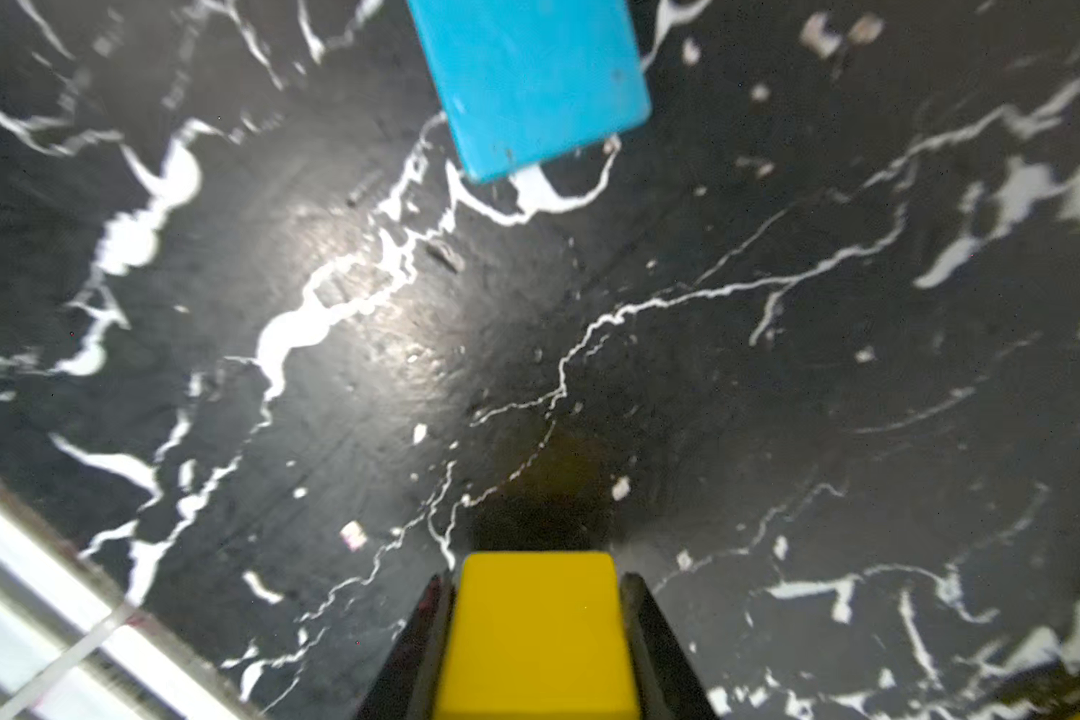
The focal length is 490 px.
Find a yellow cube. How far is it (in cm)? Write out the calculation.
Pixel: (537, 679)
Edge pixels: (446, 651), (628, 651)
Size in pixels = 628 - 446 = 182 px
Real size ≈ 2.8 cm
Distance from the camera = focal length * real size / size in pixels = 490 * 2.8 / 182 = 7.5 cm
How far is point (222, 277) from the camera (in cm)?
9.3
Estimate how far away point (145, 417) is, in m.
0.10
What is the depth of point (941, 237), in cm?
8.9
